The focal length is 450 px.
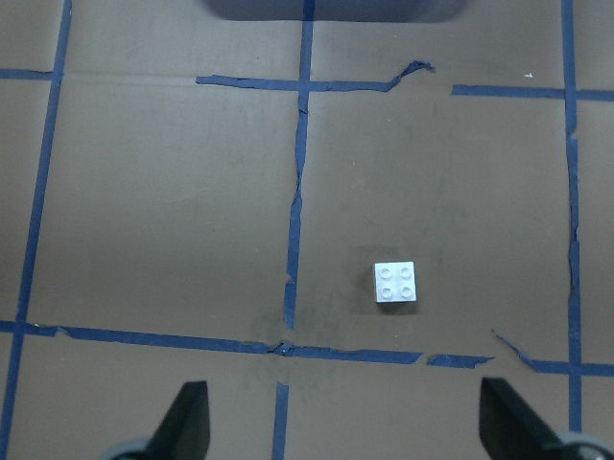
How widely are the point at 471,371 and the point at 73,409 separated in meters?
0.340

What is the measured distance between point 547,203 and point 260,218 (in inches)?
9.81

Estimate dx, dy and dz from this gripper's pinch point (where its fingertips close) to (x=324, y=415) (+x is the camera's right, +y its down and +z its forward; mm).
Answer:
(1, 96, 210)

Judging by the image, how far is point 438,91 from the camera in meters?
0.404

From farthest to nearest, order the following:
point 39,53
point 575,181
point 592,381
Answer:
point 39,53
point 575,181
point 592,381

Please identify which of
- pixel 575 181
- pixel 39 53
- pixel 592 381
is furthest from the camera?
pixel 39 53

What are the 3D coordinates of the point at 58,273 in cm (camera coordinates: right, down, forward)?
(-22.6, 3.9, 40.2)

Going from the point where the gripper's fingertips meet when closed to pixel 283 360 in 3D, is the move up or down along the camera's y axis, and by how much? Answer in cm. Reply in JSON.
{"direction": "down", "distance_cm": 5.3}

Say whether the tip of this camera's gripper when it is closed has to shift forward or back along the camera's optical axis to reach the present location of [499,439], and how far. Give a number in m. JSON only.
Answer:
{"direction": "back", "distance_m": 0.030}

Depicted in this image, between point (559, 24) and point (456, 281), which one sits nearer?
point (456, 281)

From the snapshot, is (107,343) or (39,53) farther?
(39,53)

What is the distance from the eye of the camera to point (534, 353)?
36.8 cm

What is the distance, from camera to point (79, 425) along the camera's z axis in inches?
15.00

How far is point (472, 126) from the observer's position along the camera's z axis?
15.64 inches

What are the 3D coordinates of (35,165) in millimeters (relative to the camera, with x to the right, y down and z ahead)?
(-257, -61, 418)

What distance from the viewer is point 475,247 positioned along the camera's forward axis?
38.3cm

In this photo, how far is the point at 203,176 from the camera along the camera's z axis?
0.406m

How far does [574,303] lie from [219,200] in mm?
316

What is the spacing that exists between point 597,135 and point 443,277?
0.608 ft

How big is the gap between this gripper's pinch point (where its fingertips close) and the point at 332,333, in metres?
0.222

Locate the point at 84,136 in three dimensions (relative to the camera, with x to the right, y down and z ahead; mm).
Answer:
(-210, -88, 419)

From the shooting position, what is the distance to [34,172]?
0.417m

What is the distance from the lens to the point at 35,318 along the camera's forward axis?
1.302 feet

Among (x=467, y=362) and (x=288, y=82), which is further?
(x=288, y=82)

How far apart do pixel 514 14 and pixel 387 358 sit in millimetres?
333

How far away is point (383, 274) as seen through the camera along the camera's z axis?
0.363 m

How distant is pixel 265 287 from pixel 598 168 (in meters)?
0.307
